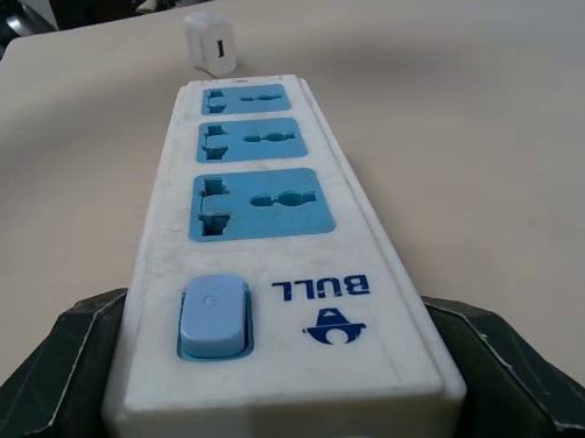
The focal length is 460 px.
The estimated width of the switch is 12 mm.
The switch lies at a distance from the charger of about 279 mm.
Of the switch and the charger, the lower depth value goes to the switch.
